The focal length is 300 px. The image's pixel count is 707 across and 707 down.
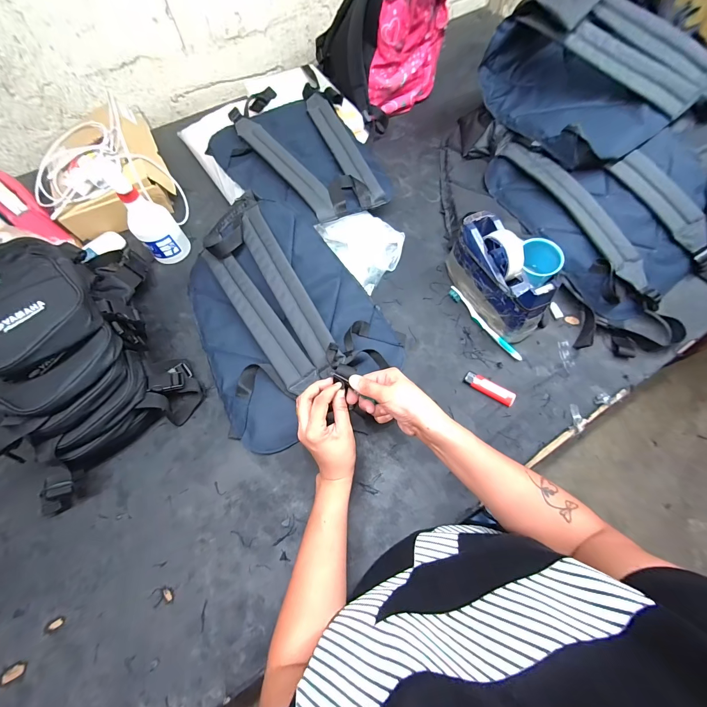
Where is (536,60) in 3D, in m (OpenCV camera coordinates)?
(0.407, -0.653, 0.663)

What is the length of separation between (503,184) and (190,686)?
0.950 metres

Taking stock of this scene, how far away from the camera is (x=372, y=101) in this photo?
76.4 centimetres

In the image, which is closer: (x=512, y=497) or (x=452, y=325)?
(x=512, y=497)

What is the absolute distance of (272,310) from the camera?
1.763ft

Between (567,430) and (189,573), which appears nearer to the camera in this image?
(189,573)

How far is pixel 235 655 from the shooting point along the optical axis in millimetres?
366

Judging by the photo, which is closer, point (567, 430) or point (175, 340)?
point (567, 430)

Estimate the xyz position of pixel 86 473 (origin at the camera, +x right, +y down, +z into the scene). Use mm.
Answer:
(-412, 184, 459)

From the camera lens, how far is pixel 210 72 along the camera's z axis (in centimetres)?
85.0

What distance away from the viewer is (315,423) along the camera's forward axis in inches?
13.97

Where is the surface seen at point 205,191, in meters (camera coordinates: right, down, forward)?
(-0.374, -0.407, 0.751)

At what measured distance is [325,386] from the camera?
39.0 centimetres

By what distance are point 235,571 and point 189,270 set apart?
0.553 metres

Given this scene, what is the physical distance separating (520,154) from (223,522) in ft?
2.848

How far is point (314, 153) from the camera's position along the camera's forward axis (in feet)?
2.190

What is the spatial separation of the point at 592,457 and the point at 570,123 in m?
1.182

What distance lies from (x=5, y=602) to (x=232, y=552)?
30.3cm

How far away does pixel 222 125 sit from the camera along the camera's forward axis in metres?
0.747

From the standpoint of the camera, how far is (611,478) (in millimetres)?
1161

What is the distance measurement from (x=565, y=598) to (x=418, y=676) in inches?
4.28

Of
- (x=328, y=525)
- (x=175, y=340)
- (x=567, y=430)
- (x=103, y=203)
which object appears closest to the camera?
(x=328, y=525)

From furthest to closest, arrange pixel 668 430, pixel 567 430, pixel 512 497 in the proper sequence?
pixel 668 430 → pixel 567 430 → pixel 512 497
